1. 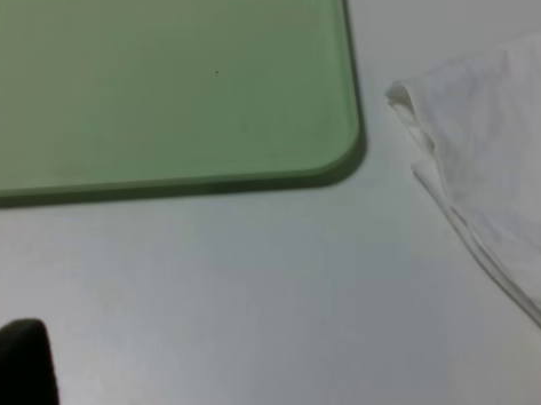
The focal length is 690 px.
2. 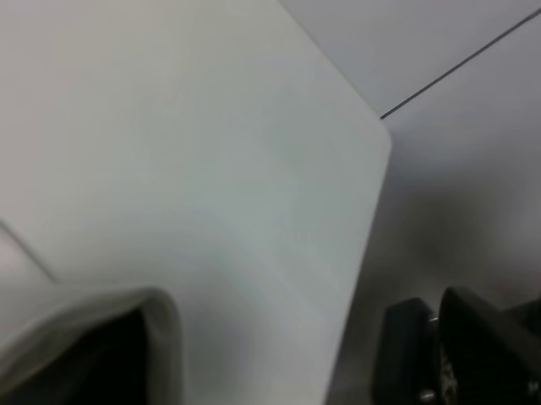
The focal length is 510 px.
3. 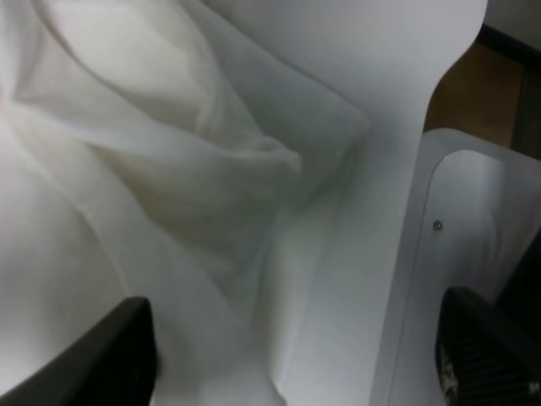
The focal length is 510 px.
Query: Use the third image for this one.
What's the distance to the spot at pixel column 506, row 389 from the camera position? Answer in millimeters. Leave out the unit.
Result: 89
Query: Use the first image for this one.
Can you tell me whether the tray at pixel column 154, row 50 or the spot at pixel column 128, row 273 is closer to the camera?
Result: spot at pixel column 128, row 273
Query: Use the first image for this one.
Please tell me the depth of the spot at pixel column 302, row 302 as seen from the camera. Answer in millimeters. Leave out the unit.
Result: 378
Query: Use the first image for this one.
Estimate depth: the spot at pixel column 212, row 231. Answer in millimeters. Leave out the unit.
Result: 400
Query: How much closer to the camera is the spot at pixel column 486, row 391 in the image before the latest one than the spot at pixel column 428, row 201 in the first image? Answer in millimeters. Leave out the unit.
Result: 319
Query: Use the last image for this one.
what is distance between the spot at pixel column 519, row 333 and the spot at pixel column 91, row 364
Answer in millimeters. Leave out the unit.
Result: 79
